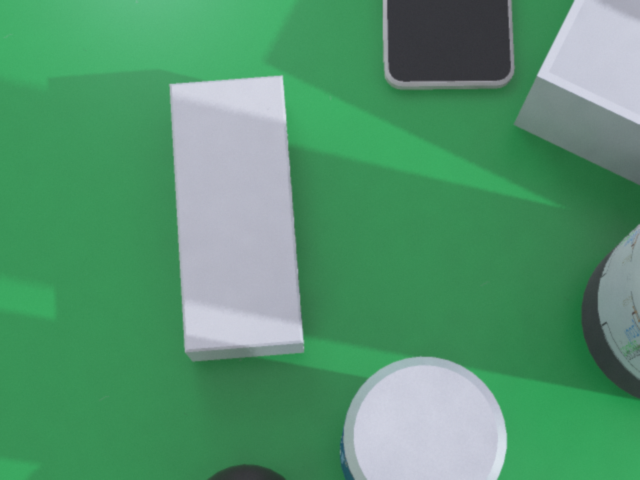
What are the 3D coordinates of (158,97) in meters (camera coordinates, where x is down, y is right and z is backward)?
(-0.075, -0.085, -0.668)

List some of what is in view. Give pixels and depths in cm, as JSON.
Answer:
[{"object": "block", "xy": [235, 219], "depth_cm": 61.5}]

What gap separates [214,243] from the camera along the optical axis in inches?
24.10

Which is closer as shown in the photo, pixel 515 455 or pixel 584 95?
pixel 584 95

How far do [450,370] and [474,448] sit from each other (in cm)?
3.3

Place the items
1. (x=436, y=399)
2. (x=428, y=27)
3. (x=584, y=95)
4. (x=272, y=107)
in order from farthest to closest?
(x=428, y=27) → (x=272, y=107) → (x=584, y=95) → (x=436, y=399)

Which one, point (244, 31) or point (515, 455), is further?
point (244, 31)

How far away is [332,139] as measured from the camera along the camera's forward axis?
2.175 feet

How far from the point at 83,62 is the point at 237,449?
0.721 feet

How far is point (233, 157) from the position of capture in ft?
2.04

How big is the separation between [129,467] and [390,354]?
0.464 feet

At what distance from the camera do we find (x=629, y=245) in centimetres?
55.7

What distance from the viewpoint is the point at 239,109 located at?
62.7 cm

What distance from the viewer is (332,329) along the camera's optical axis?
64.2cm

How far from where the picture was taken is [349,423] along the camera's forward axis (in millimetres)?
513

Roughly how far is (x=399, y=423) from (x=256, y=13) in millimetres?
266

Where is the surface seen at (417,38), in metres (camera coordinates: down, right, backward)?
(-0.106, 0.051, -0.666)

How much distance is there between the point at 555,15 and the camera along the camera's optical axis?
2.223 feet
